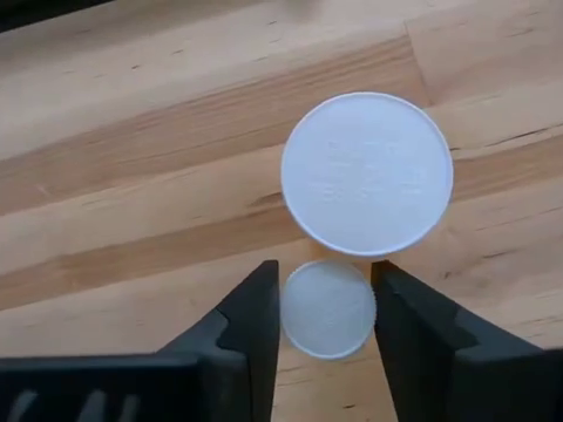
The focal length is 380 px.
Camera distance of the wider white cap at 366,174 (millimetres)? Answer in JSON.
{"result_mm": 101}

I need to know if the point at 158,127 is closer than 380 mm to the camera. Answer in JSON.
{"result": true}

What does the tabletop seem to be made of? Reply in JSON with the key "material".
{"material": "wood"}

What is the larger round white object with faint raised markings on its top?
It looks like a white cap or lid.

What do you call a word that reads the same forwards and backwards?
A word that reads the same forwards and backwards is called a palindrome.

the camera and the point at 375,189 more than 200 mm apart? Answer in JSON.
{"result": false}

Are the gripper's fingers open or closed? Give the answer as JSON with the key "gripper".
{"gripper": "open"}

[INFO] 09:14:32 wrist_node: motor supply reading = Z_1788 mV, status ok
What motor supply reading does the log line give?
The motor supply reading is Z_1788 mV.

